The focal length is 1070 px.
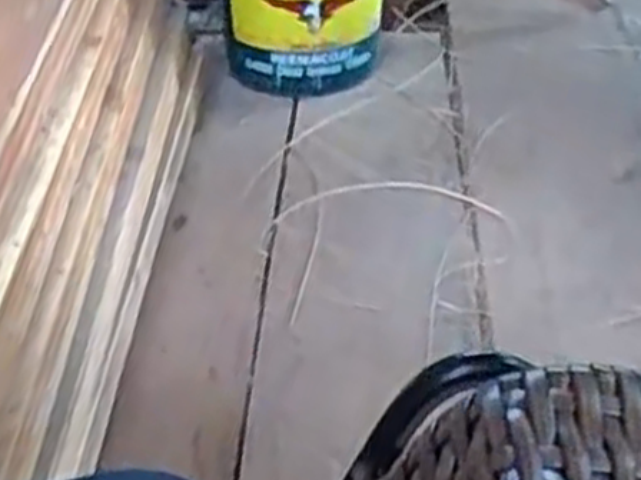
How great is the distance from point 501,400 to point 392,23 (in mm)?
1711

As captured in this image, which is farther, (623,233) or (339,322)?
(623,233)

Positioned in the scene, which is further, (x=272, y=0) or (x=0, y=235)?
(x=272, y=0)

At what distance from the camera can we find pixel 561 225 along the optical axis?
56.70 inches

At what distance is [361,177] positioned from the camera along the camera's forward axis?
1509 mm

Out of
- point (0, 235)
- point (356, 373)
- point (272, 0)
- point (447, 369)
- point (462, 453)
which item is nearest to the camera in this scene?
point (462, 453)

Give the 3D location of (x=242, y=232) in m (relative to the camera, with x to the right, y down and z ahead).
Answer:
(-0.105, -0.011, 1.442)

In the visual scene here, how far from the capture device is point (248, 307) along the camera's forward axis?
1.389 metres

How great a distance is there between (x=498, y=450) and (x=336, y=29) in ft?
4.657

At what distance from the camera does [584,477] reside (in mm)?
289

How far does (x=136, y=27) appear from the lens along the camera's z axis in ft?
4.903

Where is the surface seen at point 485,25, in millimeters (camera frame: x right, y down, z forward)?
(314, -409, 2039)

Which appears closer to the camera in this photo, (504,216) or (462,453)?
(462,453)

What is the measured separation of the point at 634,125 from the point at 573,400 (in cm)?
139.1

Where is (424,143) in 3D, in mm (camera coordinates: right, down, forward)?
(157, -146, 1618)

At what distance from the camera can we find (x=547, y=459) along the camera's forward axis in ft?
0.961

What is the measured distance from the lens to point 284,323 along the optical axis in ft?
4.177

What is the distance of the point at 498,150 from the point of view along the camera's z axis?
1573 millimetres

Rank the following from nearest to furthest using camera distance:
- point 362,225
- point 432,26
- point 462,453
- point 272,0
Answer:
point 462,453, point 362,225, point 272,0, point 432,26

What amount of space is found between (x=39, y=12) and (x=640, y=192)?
32.67 inches

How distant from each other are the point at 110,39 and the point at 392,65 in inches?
24.22

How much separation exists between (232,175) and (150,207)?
0.188 m

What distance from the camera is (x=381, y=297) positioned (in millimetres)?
1286
